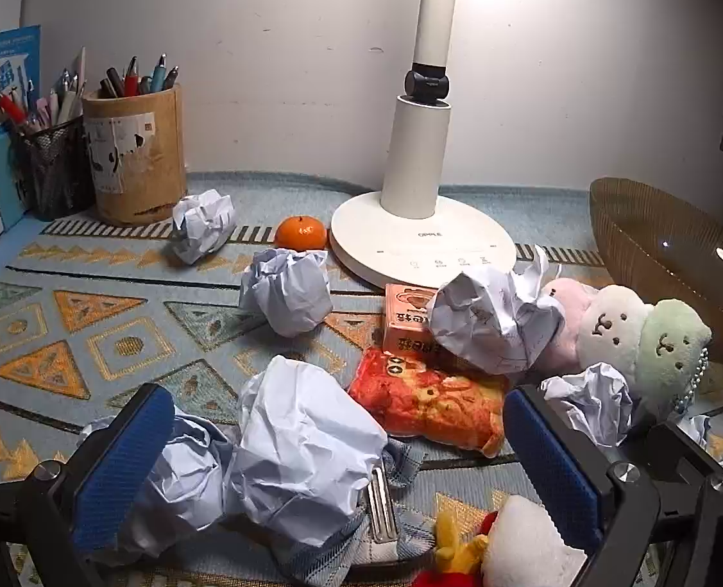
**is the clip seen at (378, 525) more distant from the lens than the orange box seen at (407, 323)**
nope

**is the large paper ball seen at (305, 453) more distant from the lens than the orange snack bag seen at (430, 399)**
nope

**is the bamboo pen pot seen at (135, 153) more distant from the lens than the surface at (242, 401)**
yep

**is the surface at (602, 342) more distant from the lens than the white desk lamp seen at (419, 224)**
nope

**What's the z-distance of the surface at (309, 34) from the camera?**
about 311 millimeters

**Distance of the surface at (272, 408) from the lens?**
about 128 millimeters

